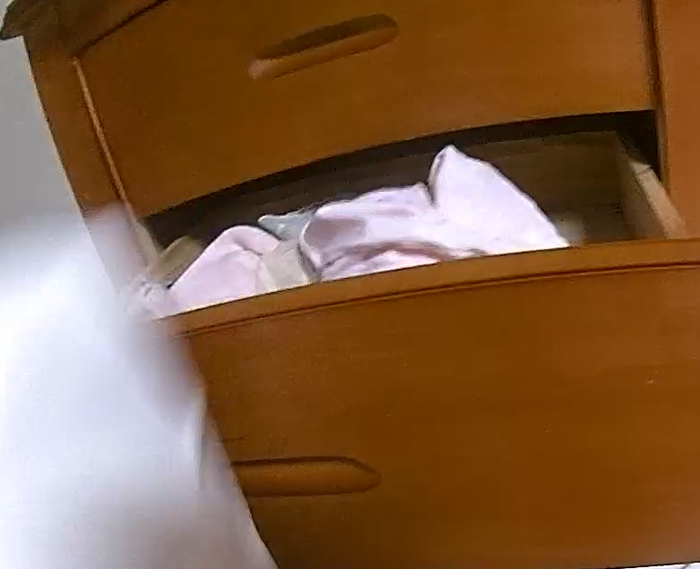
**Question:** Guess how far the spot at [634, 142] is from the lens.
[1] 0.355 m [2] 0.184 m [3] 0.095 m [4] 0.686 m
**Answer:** [1]

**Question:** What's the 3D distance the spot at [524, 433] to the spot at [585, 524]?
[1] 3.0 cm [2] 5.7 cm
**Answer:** [2]

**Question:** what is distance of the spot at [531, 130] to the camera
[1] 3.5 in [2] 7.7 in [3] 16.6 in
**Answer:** [3]

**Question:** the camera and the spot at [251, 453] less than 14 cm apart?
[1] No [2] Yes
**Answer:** [1]

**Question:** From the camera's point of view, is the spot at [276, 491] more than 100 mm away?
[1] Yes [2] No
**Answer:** [1]

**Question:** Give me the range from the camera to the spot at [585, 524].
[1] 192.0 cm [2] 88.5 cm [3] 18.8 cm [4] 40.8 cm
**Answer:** [3]

